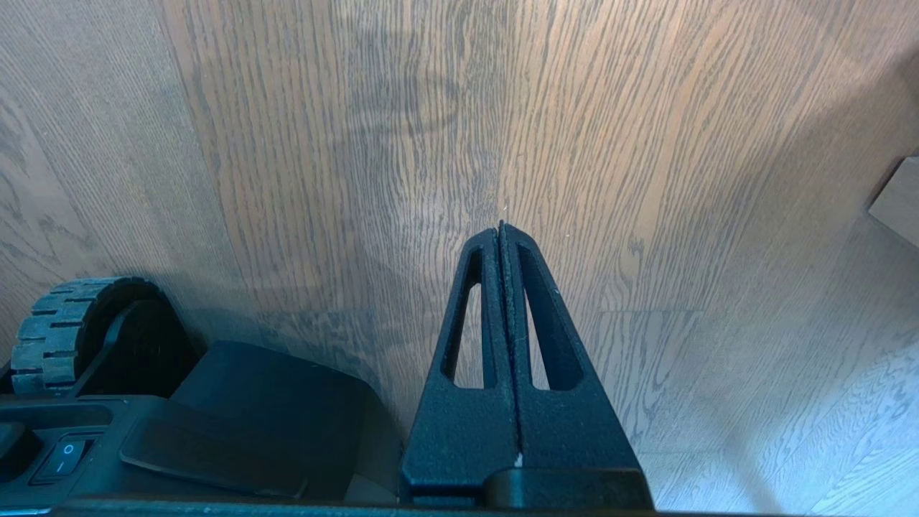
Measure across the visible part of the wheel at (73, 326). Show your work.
Real size ≈ 6.5 cm
Edges: (45, 295), (97, 352)
Size in the image = √((97 - 45)² + (352 - 295)²) = 77 px
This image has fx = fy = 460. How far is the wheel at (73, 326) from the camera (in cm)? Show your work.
Depth = focal length · real size / size in the image = 460 · 6.5 / 77 = 38.8 cm
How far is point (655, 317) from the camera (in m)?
0.528
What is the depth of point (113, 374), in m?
0.393
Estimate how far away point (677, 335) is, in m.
0.547
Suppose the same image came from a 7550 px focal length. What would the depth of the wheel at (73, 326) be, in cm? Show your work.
Depth = focal length · real size / size in the image = 7550 · 6.5 / 77 = 637.3 cm
